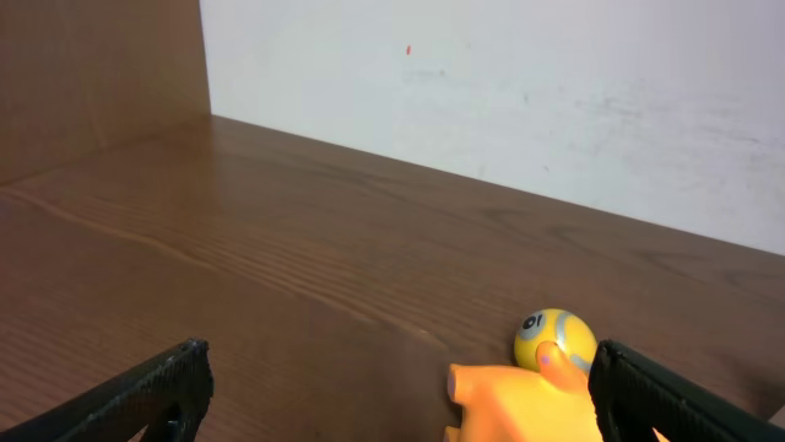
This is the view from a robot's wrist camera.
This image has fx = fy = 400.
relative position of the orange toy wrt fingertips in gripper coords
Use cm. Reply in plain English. Should be 7.1 centimetres right, 11.0 centimetres down and 7.7 centimetres forward.
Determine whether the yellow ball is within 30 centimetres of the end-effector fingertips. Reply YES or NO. YES
